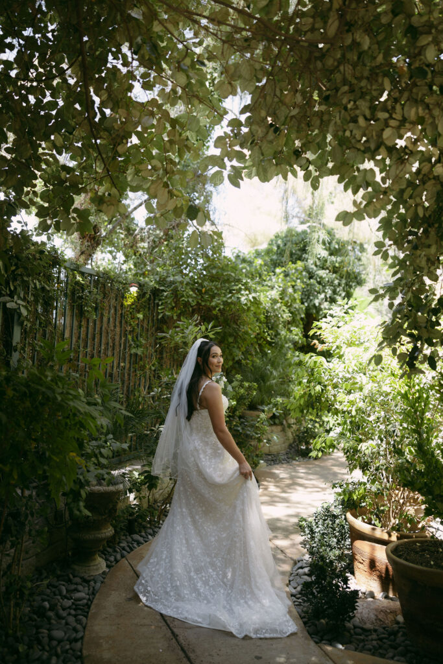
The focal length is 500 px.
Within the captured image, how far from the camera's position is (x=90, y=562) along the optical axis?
389 cm

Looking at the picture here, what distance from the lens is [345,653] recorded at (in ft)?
9.61

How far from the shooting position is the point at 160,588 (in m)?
3.52

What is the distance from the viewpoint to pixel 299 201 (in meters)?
8.21

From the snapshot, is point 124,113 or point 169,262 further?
point 169,262

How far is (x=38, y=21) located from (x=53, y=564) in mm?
3658

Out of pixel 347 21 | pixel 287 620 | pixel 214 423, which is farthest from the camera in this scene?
pixel 214 423

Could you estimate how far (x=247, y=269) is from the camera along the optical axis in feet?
28.9

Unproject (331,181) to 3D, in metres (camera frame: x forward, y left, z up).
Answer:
(9.06, -2.00, 2.73)

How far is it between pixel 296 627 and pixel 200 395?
1.72m

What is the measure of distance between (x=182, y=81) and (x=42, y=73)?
0.87 m

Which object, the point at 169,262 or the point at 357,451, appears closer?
the point at 357,451

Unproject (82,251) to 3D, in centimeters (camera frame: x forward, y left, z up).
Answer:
(1112, 308, 179)

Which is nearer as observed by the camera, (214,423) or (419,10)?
(419,10)

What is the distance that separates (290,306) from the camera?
10516mm

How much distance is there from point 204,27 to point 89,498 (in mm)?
3213

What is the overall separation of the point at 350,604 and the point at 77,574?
1999 mm

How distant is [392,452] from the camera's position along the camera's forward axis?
4.23 meters

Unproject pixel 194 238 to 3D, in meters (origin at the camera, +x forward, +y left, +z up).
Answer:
(2.31, 0.13, 0.43)

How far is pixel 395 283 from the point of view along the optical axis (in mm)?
2693

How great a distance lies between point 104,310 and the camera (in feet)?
18.7

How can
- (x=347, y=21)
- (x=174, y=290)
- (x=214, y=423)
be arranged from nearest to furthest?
(x=347, y=21) < (x=214, y=423) < (x=174, y=290)

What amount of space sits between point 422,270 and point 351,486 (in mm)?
2577
